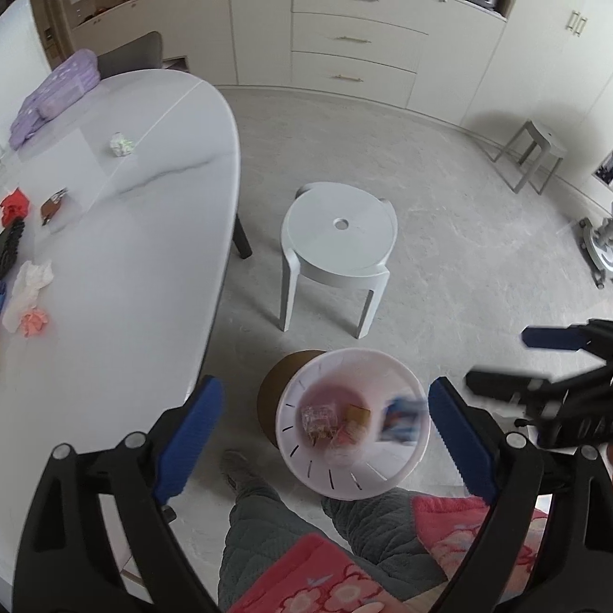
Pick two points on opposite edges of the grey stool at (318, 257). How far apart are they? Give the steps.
Physical size ≈ 23.6 cm
Edges: (282, 254), (386, 264)
Size in the image = √((386 - 282)² + (264 - 254)²) = 104 px
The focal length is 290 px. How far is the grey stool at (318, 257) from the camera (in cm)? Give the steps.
Distance from the camera = focal length × physical size / size in the image = 290 × 23.6 / 104 = 65.8 cm
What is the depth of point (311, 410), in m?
0.610
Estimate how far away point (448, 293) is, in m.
1.123
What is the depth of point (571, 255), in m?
1.315
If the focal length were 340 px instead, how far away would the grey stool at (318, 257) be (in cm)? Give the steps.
Distance from the camera = focal length × physical size / size in the image = 340 × 23.6 / 104 = 77.2 cm
